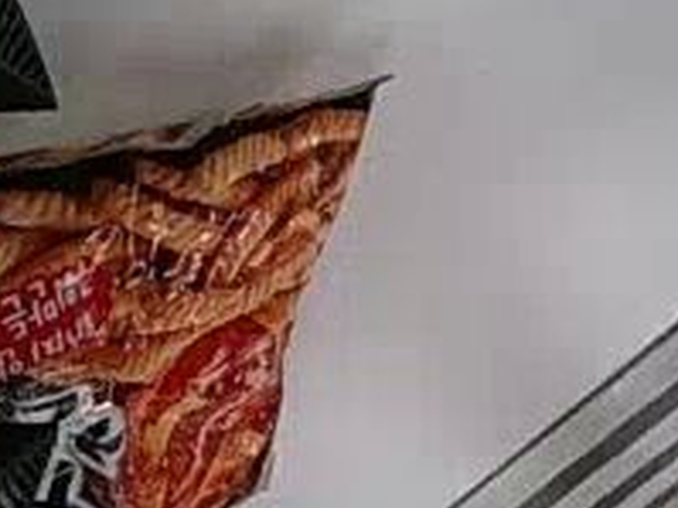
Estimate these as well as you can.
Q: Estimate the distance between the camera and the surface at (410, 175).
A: 317 millimeters or so.
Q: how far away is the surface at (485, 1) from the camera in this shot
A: Looks like 276 millimeters.
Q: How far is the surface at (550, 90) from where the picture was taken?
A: I'd say 328 millimeters.
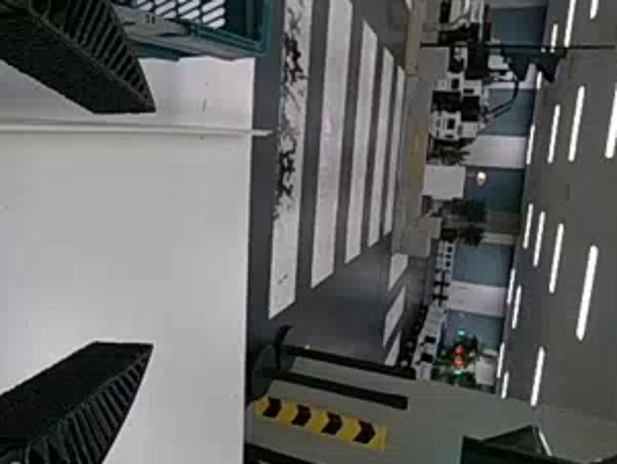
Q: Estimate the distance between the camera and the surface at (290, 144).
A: 2756 millimeters or so.
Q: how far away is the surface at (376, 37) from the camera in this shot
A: Looks like 4422 millimeters.
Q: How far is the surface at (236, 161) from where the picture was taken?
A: I'd say 691 millimeters.
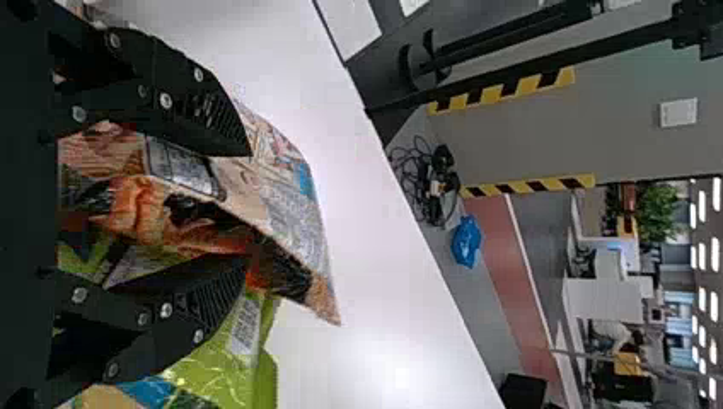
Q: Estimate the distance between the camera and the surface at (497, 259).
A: 3316 millimeters or so.
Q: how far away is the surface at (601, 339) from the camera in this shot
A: Looks like 7091 millimeters.
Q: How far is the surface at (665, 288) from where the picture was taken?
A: I'd say 11264 millimeters.
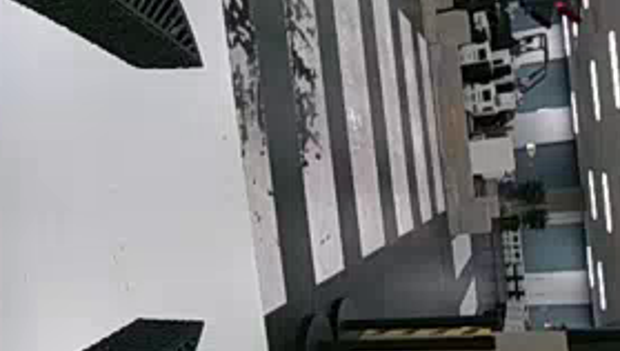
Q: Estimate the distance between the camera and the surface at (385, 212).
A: 3761 millimeters or so.
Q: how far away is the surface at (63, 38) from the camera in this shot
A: Looks like 438 millimeters.
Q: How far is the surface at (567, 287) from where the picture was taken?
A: I'd say 12475 millimeters.
